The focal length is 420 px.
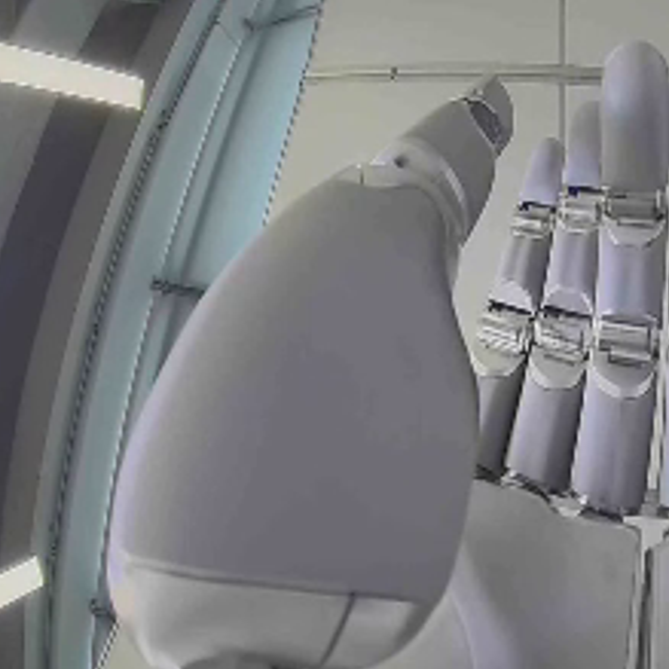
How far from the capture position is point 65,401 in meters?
1.79

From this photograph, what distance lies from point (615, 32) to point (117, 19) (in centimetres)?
232.7

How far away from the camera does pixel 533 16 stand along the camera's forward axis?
1042 millimetres

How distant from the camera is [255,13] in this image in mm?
2121

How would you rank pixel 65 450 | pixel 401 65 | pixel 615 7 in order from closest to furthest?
pixel 615 7 → pixel 401 65 → pixel 65 450

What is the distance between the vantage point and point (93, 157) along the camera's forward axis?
6.294 feet

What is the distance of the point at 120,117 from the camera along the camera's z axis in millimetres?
1853

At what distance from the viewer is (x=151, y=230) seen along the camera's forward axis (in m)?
2.01

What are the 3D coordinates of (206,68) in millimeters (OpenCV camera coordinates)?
(-736, -1103, 2036)

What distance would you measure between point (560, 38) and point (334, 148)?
0.81m

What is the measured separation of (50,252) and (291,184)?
1.34 m

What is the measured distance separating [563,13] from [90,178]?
7.062 ft

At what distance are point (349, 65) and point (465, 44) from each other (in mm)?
442

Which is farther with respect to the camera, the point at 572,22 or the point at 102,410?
the point at 102,410

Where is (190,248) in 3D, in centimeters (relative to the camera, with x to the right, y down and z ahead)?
(-73.4, -32.4, 207.2)

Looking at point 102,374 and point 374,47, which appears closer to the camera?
point 374,47

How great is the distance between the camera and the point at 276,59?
1.96 meters

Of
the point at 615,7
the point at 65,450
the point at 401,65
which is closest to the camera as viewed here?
the point at 615,7

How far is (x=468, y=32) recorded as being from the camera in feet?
3.79

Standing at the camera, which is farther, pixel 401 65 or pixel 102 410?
pixel 102 410

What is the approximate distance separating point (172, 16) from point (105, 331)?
4.341ft

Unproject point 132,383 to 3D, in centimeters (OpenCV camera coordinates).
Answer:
(-103.2, 22.4, 206.8)

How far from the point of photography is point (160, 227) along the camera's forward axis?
2.06m
